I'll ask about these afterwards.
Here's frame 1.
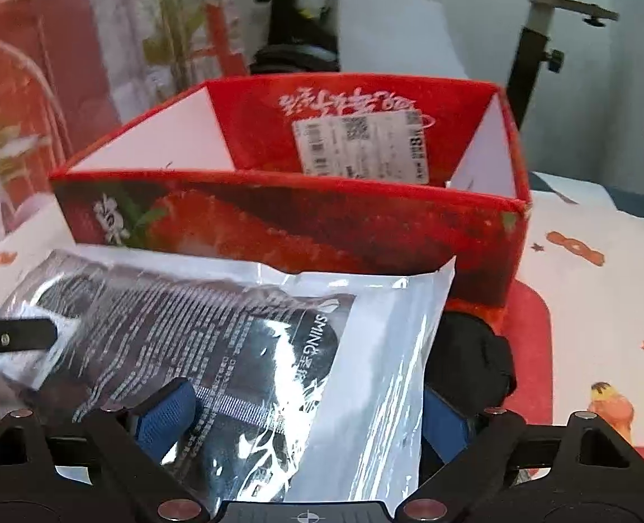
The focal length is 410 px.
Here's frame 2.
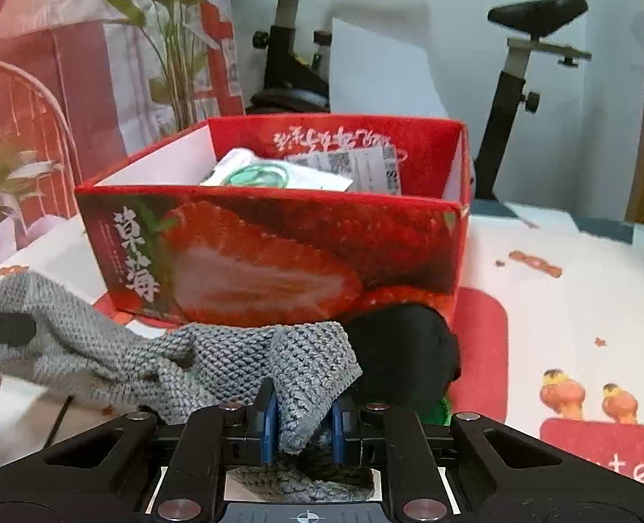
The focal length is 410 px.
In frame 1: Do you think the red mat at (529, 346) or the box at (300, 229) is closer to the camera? The box
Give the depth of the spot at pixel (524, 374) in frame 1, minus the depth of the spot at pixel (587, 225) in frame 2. -23.1 cm
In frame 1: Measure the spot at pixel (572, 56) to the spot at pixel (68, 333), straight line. 126.0 cm
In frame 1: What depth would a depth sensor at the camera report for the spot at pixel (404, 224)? 18.5 cm
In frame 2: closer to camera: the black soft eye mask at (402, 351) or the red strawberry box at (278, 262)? The black soft eye mask
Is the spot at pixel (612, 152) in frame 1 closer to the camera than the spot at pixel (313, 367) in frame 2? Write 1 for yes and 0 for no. 0
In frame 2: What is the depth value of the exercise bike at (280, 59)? 100.6 cm
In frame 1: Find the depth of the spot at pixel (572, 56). 90.9 cm
